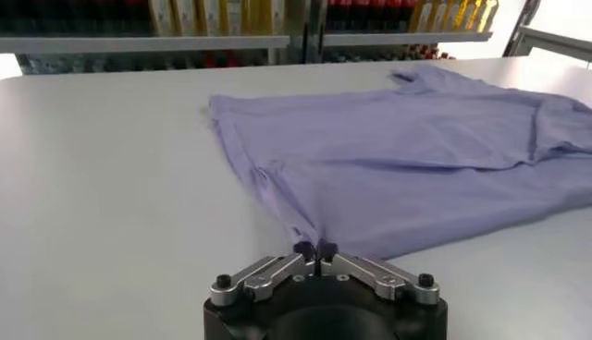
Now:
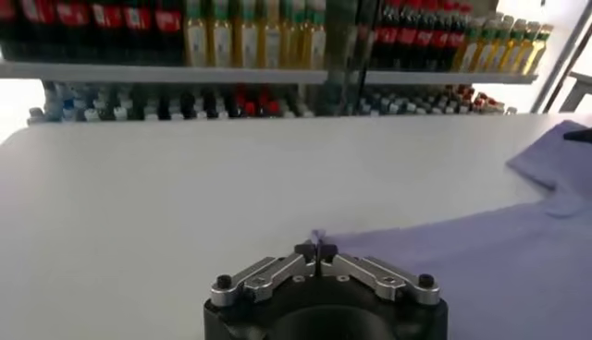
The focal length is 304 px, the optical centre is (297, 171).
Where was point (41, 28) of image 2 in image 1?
out of view
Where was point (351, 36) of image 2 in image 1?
[307, 1]
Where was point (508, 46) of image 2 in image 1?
[462, 4]
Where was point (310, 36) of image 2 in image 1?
[269, 1]
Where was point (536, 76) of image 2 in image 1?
[490, 33]
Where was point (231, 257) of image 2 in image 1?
[171, 150]
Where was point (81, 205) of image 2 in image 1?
[59, 125]
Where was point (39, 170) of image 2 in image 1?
[23, 105]
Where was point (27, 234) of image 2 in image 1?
[20, 141]
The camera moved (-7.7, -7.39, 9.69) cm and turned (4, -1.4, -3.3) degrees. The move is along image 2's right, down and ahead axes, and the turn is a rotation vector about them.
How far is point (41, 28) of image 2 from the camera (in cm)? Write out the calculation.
In image 1: out of view, so can't triangulate
Estimated depth ~ 72.7 cm
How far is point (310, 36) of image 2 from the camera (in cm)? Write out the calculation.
In image 1: (269, 1)
Lens distortion: small
Without the rotation = (269, 1) rotated by (-4, 1.4, 3.3) degrees = (286, 27)
Shift in x = 286 - 310 = -24 px
Pixels from centre = 286 - 297 = -11 px
Depth = (focal length * move right - pixels from centre * move ahead) / shift = (304 * (-7.7) - (-11) * 9.69) / (-24) = (-2340.8 - (-106.59)) / (-24) = -2234.21 / (-24) = 93.1 cm
